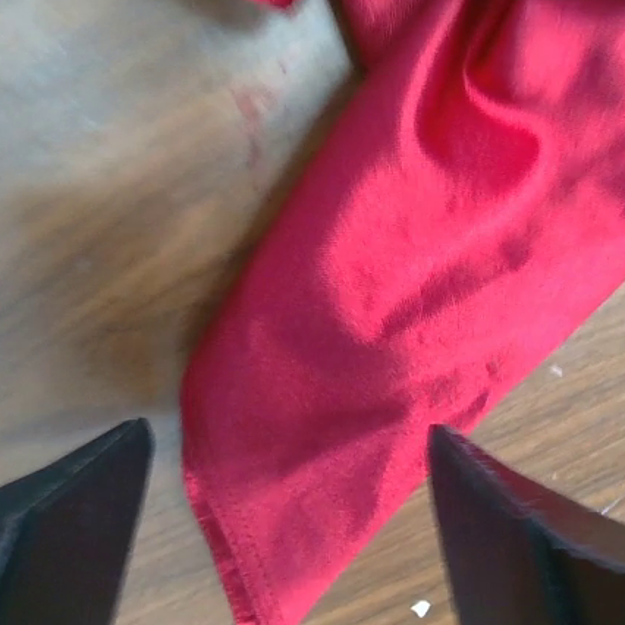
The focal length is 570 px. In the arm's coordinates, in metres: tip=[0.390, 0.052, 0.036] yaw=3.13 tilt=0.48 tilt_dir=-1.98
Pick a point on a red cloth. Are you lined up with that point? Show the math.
Red cloth: at (533, 131)
Going straight down, the gripper lands at: (285, 427)
Error right in the image ≈ 0.056 m
Error up in the image ≈ 0.075 m
Image right, in the arm's axes = (cos(yaw), sin(yaw)) = (cos(3.13), sin(3.13)) = (-1.000, 0.012)
Image up, in the arm's axes = (-sin(yaw), cos(yaw)) = (-0.012, -1.000)
Move = error right × image right + error up × image up = 0.056 × (-1.000, 0.012) + 0.075 × (-0.012, -1.000) = (-0.057, -0.074) m
Target = tip + move = (0.390, 0.052) + (-0.057, -0.074) = (0.333, -0.022) m
Length of the move = √((-0.057)² + (-0.074)²) = 0.093 m
Lined up (within 0.02 m)? 0.093 ≥ 0.02, so no
